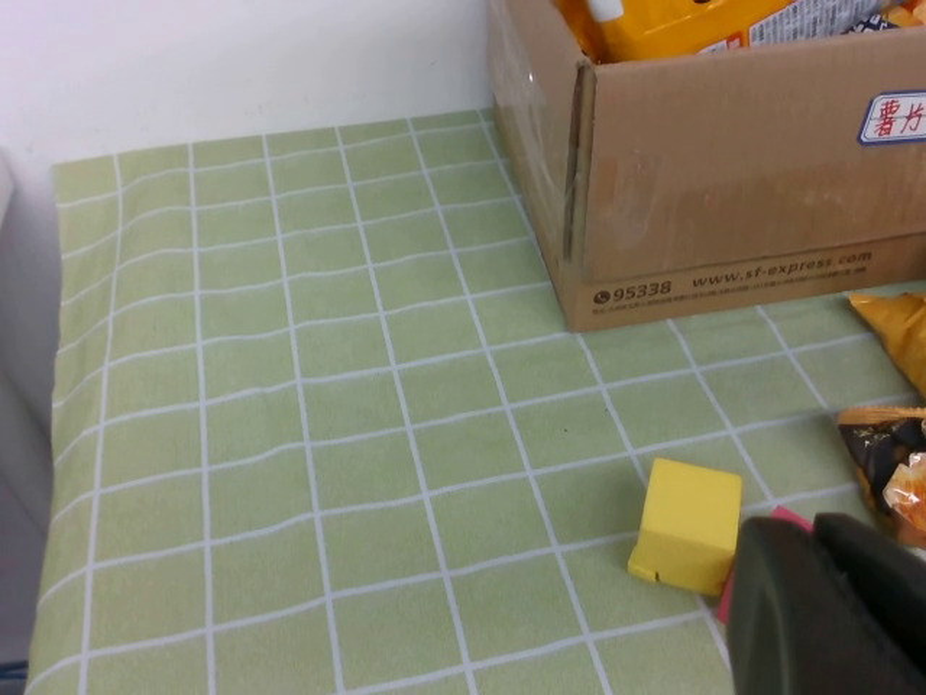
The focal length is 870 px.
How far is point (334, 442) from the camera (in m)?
0.432
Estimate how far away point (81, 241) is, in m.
0.568
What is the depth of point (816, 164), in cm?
40.9
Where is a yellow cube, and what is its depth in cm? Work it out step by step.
Location: (687, 524)
Edges: (674, 586), (703, 468)
Size in pixels = sqrt((703 - 674)^2 + (586 - 468)^2) = 122 px
Real size: about 5.1 cm
Depth = focal length * real size / size in pixels = 870 * 5.1 / 122 = 36.4 cm
